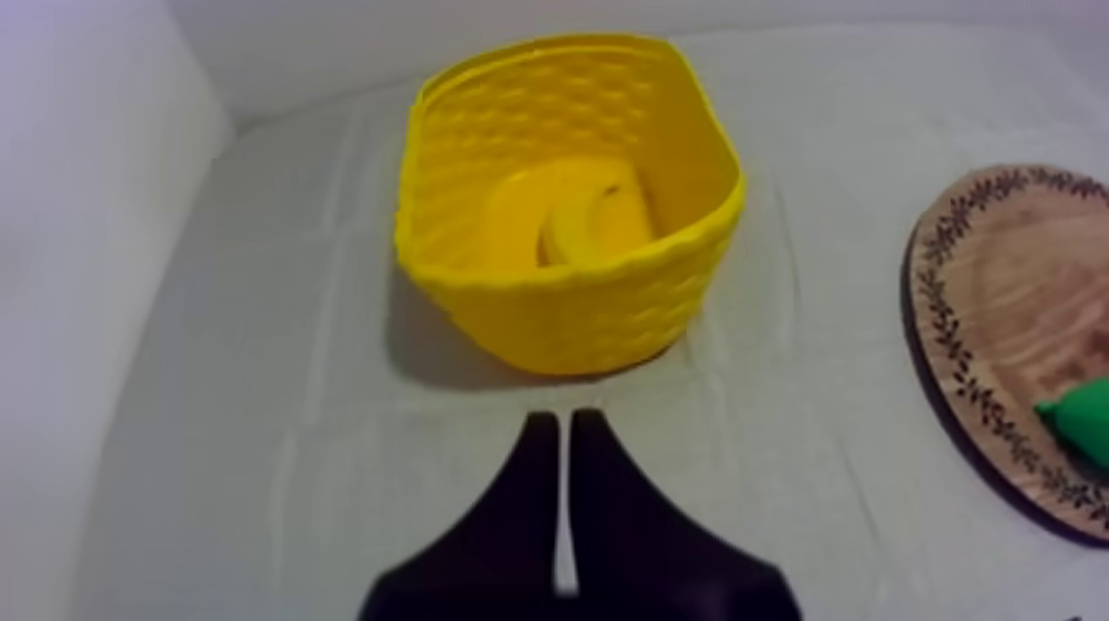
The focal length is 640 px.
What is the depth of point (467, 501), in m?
0.364
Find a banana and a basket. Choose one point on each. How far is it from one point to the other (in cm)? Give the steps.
Banana: at (596, 223), depth ≈ 47.1 cm
Basket: at (563, 314), depth ≈ 33.2 cm
Gap in the image plane ≈ 7.2 cm
Depth gap = 47.1 - 33.2 = 13.9 cm
Straight-line distance = √(gap in the image plane² + depth gap²) = √(7.2² + 13.9²) = 15.7 cm
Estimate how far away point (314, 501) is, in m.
0.379
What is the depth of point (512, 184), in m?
0.507
